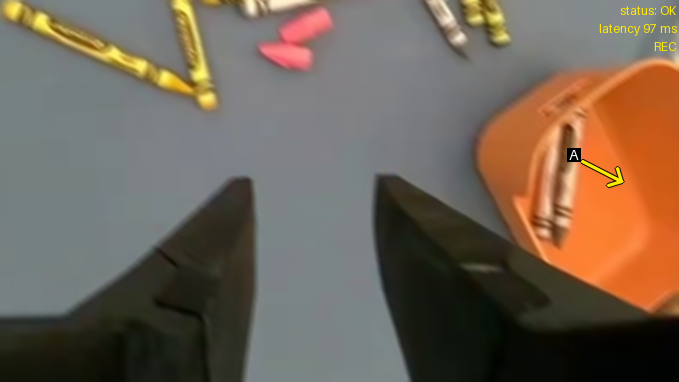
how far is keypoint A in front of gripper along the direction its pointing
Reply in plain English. Along the tool axis, keypoint A sits beyond the tool tip by 0.214 meters.
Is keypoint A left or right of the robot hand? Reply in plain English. Compared with the jaws, keypoint A is off to the right.
